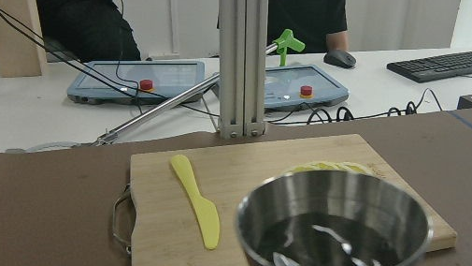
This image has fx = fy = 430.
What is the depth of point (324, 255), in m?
0.150
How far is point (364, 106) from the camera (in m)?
1.071
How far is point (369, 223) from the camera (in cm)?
15.2
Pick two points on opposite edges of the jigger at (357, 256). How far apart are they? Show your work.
Actual size ≈ 4.9 cm
Edge pixels: (246, 256), (421, 256)
Size in pixels = 421 - 246 = 175 px
